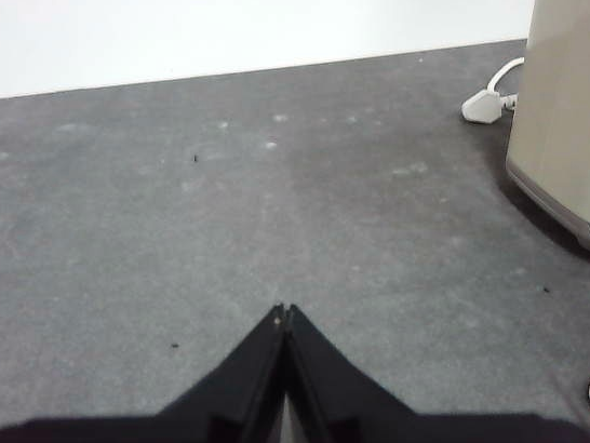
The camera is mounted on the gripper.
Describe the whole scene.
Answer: A mottled dark grey surface fills most of the view, with a plain white area behind it and a few small dark specks on it. At the right is part of a cream-coloured object with a rounded edge, and a white plug with a cord lies beside it. Dark, pointed gripper fingers come in from the bottom edge.
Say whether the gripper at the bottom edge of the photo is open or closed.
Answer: It looks closed.
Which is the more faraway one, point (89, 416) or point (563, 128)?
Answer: point (563, 128)
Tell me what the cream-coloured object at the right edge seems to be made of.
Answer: It seems to be made of smooth plastic, though painted metal is possible.
